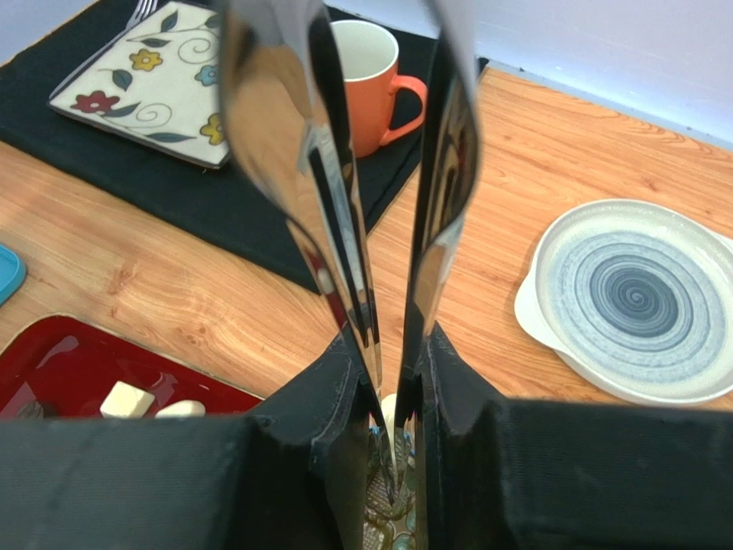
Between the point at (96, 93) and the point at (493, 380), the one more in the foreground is the point at (493, 380).
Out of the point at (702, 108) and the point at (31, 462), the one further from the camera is the point at (702, 108).
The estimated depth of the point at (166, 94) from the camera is 0.527 m.
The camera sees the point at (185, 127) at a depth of 0.500 m.
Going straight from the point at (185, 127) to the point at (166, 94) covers 0.058 m.
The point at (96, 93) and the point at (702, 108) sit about 0.650 m from each other.
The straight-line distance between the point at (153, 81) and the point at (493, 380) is 0.467 m.
